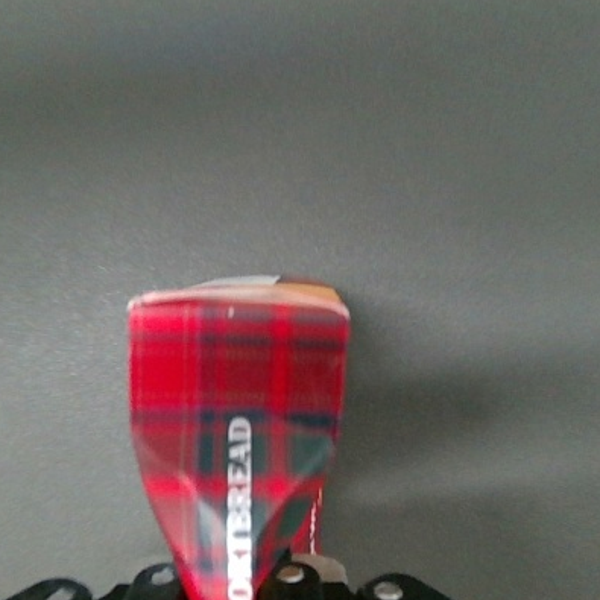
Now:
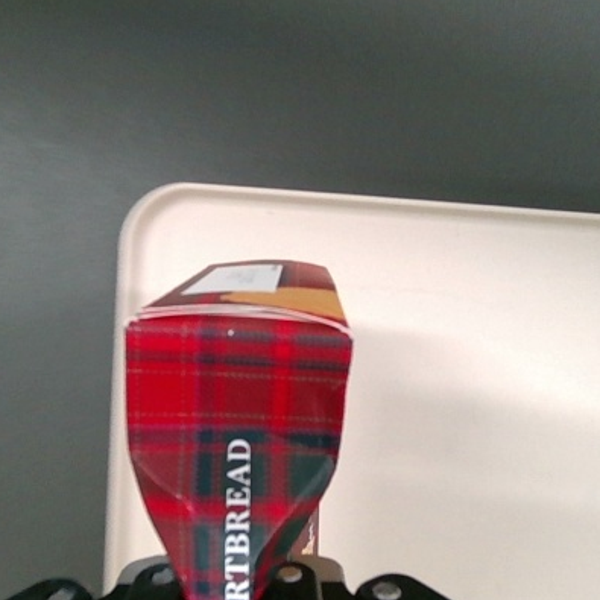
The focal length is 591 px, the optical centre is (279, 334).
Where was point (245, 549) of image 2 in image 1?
moved
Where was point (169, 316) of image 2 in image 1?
moved
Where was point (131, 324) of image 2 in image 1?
moved
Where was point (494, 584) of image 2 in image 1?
out of view
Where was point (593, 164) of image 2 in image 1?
out of view
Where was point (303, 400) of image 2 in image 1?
moved
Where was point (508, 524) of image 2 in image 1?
out of view
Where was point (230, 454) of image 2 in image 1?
moved
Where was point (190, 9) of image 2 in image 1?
out of view
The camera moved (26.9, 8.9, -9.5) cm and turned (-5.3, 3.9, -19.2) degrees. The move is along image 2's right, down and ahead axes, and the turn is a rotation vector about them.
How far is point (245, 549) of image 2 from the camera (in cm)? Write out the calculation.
In image 1: it moved, so can't triangulate
Depth: about 10.4 cm
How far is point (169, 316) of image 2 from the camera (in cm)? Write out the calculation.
In image 1: it moved, so can't triangulate
Depth: about 10.4 cm
